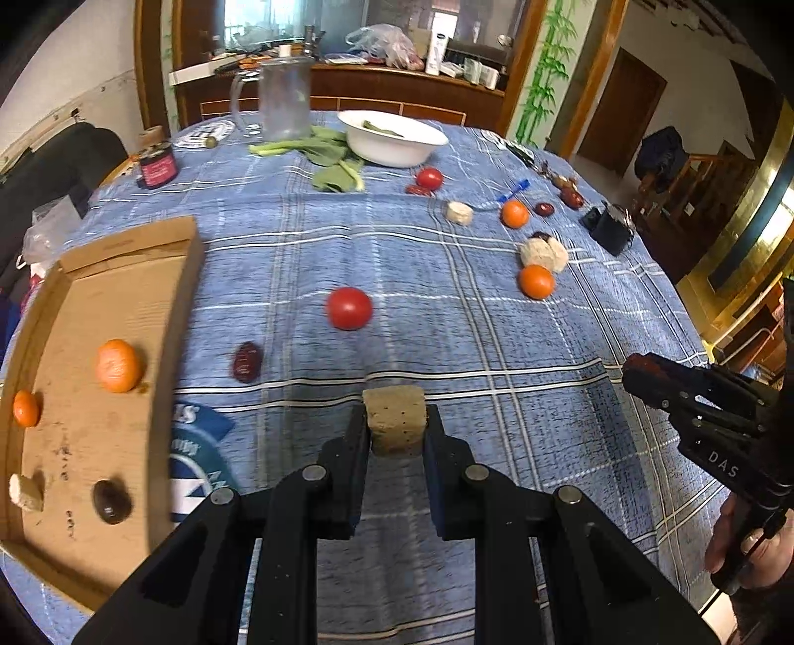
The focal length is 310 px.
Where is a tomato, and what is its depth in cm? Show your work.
Location: (348, 307)
Endpoints: (326, 308), (372, 308)
Apparent span = 372 − 326 = 46 px
Real span ≈ 3.1 cm
Distance = focal length × real span ÷ apparent span = 310 × 3.1 ÷ 46 = 20.9 cm
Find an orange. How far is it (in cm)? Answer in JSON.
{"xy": [536, 281], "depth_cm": 24.7}
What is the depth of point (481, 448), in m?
0.176
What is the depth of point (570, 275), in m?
0.297
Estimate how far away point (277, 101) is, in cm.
31.2
